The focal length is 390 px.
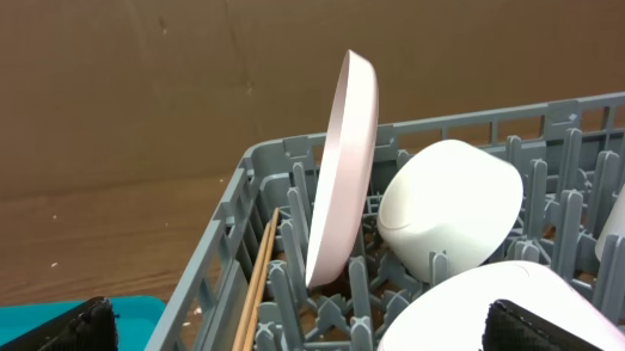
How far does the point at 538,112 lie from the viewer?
16.20 inches

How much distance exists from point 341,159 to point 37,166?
68.6cm

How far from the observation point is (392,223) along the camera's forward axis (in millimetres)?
302

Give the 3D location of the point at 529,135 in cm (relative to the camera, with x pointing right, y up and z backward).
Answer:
(24.6, 4.5, -44.5)

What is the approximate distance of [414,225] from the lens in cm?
28.1

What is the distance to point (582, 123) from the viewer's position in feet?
1.408

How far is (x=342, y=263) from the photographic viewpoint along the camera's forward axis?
24.5 centimetres

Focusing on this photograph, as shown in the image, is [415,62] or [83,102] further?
[83,102]

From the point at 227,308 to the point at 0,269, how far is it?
40.7 cm

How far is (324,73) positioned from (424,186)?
1.097ft

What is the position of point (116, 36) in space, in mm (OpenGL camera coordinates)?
(-294, 209, -569)

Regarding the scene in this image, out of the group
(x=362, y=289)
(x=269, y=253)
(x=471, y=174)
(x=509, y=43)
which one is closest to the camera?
(x=362, y=289)

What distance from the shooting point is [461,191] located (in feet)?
0.897

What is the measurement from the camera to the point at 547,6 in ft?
1.752

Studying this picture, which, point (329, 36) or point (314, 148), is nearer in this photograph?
point (314, 148)

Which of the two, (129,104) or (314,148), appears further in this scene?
(129,104)

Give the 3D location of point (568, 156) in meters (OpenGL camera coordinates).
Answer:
(0.248, 0.018, -0.382)

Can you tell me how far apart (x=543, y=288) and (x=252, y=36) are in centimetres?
50.1

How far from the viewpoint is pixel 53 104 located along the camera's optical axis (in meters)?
0.622

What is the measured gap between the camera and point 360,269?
249mm

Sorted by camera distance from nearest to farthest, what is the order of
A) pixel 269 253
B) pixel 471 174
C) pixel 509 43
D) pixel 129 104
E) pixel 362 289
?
pixel 362 289
pixel 471 174
pixel 269 253
pixel 509 43
pixel 129 104

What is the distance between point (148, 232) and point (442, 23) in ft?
1.637

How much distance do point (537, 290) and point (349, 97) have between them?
13.7 cm
